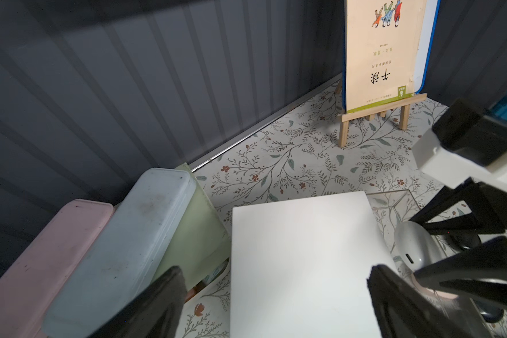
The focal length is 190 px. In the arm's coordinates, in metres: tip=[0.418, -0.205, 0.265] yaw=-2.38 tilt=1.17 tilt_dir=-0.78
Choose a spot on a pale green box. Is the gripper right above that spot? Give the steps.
Pale green box: at (194, 234)
Spot straight below the gripper: (283, 304)
Gap right in the picture ≈ -0.123 m
Gap up in the picture ≈ 0.080 m
Picture right, in the arm's axes = (cos(yaw), sin(yaw)) = (cos(-2.38), sin(-2.38)) = (-0.724, -0.690)
Picture up, in the arm's axes = (-sin(yaw), cos(yaw)) = (0.690, -0.724)
Move = gap right * picture right + gap up * picture up = -0.123 * (-0.724, -0.690) + 0.080 * (0.690, -0.724) = (0.144, 0.027) m
New position = tip + move = (0.418, -0.205) + (0.144, 0.027) = (0.562, -0.178) m
Length of the move = sqrt(0.144^2 + 0.027^2) = 0.147 m
Lined up (within 0.02 m)? 0.147 >= 0.02, so no
